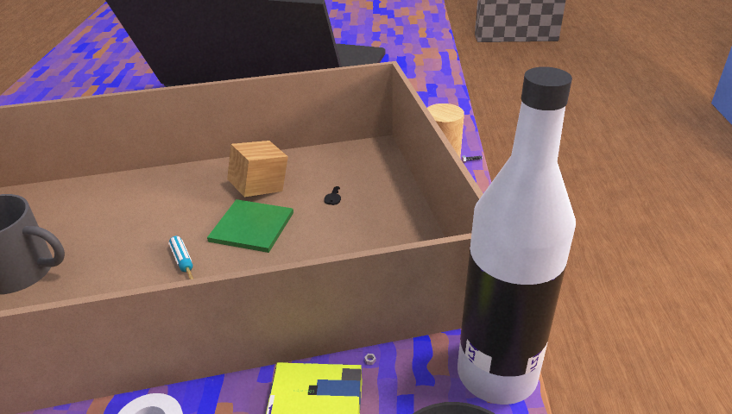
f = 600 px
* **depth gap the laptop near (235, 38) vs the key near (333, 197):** 12 cm
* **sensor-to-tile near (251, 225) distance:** 74 cm
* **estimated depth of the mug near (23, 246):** 65 cm
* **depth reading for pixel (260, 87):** 83 cm
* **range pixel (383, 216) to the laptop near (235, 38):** 38 cm
